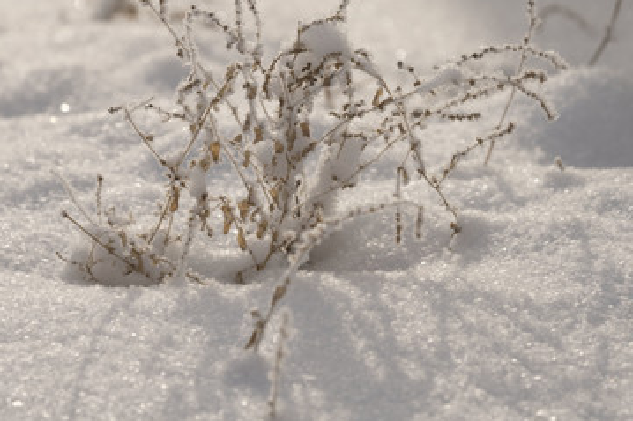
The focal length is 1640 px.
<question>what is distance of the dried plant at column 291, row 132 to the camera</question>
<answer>0.833m</answer>
